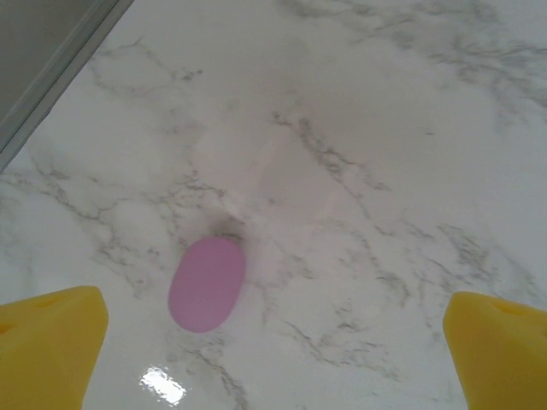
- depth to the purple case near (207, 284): 202 mm.
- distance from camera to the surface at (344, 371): 218 mm.
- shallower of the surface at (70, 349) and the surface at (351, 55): The surface at (70, 349).
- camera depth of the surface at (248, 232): 231 mm.
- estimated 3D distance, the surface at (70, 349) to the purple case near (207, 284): 124 mm.
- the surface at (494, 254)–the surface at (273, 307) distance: 155 mm.
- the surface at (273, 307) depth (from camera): 224 mm.
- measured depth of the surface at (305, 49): 246 mm.
